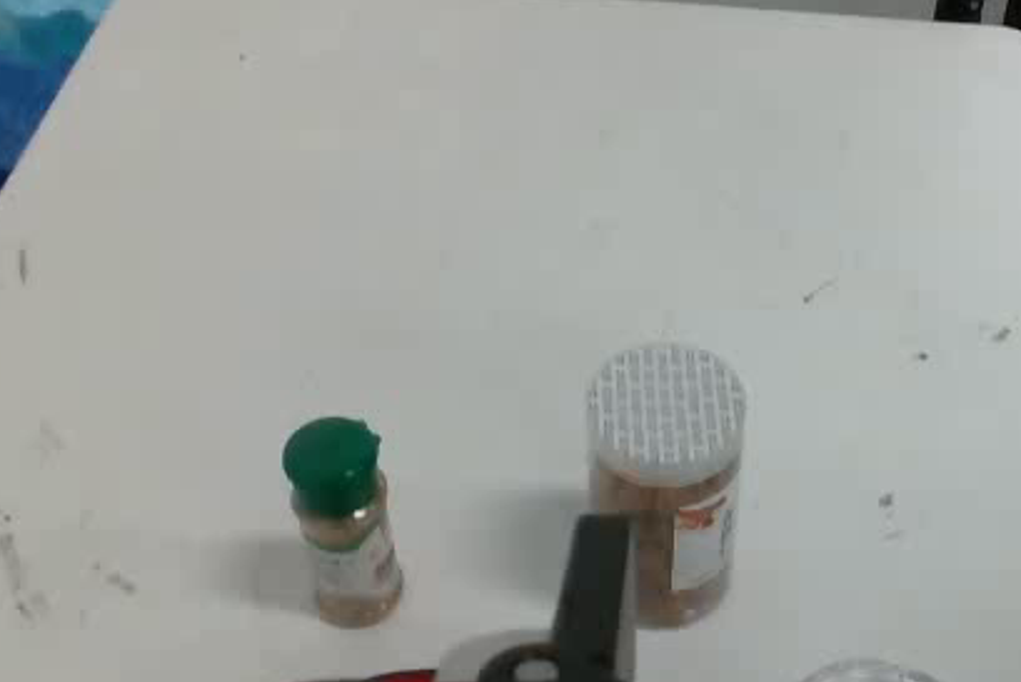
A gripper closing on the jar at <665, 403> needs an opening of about 0.06 m.
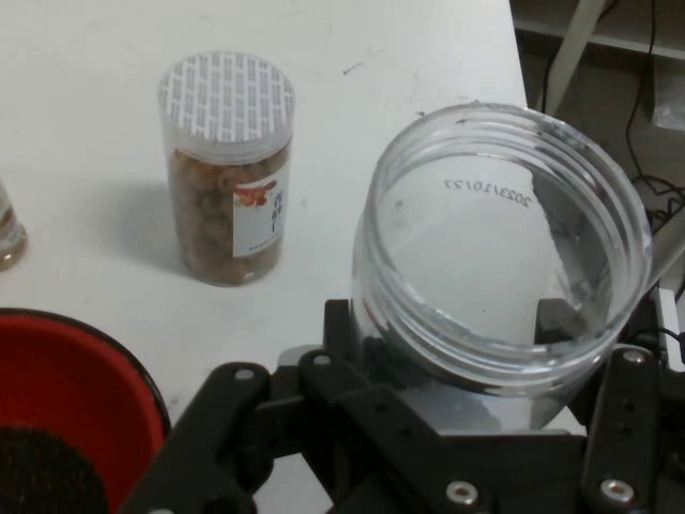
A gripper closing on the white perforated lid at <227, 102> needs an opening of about 0.06 m.
